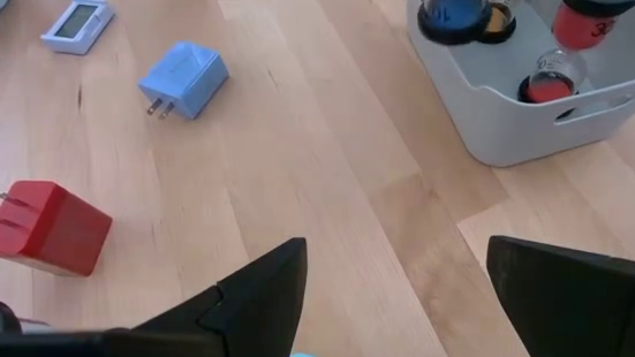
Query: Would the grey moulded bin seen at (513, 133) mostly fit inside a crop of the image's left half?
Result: no
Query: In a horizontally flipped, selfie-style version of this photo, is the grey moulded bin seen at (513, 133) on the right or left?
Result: left
